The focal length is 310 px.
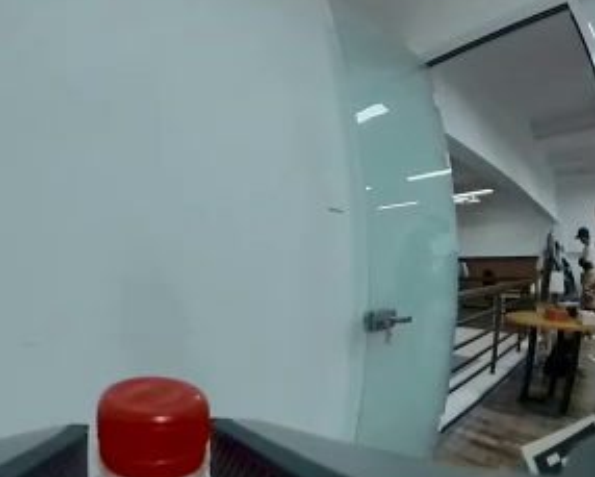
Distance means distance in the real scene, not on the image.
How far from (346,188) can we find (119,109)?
3.042 feet

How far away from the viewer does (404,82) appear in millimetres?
1809

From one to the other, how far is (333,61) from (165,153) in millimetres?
983

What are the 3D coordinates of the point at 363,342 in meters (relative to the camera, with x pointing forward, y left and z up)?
(1.305, -0.276, -0.404)

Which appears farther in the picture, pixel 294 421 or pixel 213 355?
pixel 294 421

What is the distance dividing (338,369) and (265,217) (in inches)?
27.42

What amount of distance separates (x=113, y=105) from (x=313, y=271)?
2.862 feet

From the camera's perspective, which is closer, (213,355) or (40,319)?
(40,319)

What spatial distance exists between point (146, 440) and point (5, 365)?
0.793m

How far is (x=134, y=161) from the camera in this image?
0.767m

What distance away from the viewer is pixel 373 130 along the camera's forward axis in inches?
59.81

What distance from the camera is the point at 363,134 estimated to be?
1.459m

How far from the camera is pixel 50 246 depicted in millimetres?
594

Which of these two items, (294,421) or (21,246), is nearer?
(21,246)

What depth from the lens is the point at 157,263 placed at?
792 millimetres

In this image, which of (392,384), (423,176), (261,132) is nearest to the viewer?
(261,132)

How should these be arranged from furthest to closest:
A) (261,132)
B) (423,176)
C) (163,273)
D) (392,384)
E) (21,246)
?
(423,176) > (392,384) > (261,132) > (163,273) > (21,246)

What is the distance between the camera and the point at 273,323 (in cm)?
106.6

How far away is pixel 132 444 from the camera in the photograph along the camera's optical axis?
6.7 centimetres

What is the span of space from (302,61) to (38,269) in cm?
126.1

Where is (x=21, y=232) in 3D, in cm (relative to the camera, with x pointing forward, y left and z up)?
(54.5, 63.2, 2.9)

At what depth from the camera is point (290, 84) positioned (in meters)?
1.219

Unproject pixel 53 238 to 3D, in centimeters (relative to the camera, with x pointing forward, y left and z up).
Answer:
(59.9, 57.4, 1.1)
